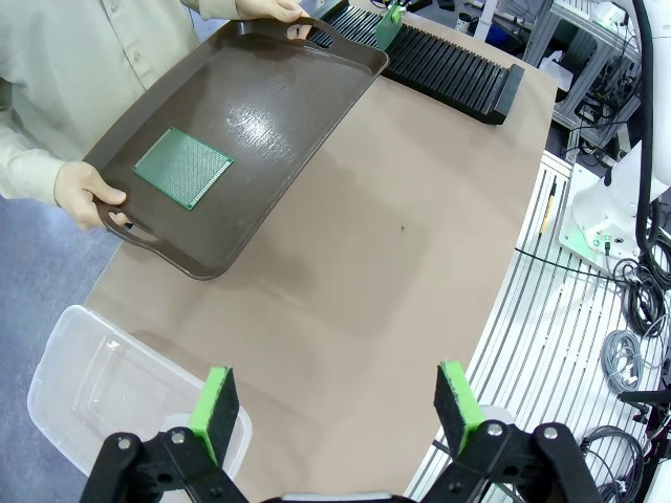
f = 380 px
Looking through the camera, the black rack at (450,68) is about 71.1 centimetres away.
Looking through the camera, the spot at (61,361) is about 44.9 centimetres away.
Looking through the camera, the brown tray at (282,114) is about 46.6 centimetres away.
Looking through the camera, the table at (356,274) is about 57.3 centimetres away.
